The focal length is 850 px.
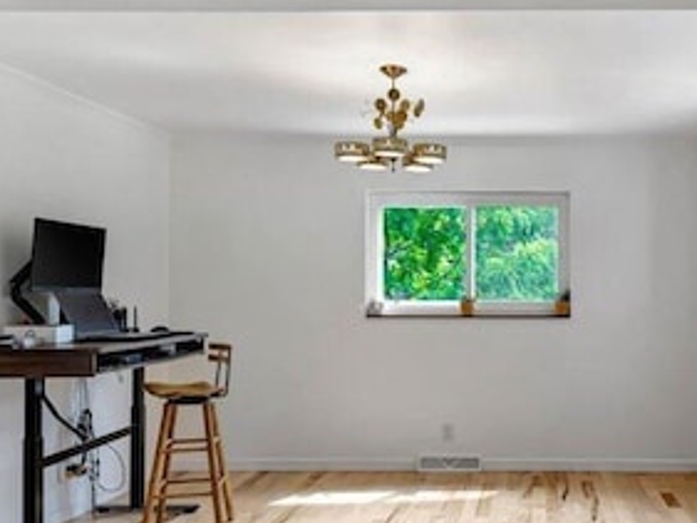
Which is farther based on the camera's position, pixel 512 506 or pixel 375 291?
pixel 375 291

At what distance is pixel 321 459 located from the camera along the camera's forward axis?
600 centimetres

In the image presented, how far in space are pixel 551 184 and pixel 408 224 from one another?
105 centimetres

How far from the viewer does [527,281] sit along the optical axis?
233 inches

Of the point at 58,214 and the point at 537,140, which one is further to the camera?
the point at 537,140

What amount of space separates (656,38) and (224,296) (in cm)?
369

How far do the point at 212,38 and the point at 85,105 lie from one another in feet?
5.76

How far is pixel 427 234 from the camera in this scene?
6030mm

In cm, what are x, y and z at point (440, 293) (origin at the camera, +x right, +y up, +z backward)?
(67, -23, -603)

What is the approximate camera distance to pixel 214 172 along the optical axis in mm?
6151

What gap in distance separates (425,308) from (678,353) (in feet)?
5.86

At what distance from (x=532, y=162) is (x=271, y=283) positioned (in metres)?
2.00

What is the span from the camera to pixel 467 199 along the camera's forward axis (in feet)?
19.5

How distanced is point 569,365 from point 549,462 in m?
0.69

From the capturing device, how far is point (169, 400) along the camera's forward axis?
4.58 meters

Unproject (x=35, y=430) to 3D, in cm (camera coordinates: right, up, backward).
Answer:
(-139, -77, -413)

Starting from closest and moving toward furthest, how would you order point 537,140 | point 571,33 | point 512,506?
point 571,33 < point 512,506 < point 537,140

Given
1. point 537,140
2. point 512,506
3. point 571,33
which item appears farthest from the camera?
point 537,140

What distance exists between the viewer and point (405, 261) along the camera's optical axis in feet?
19.9

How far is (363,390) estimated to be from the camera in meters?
5.97

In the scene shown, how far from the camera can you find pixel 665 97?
4.38 m

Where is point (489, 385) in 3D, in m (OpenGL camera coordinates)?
(0.99, -0.86, -5.83)

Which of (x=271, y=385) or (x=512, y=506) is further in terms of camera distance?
(x=271, y=385)
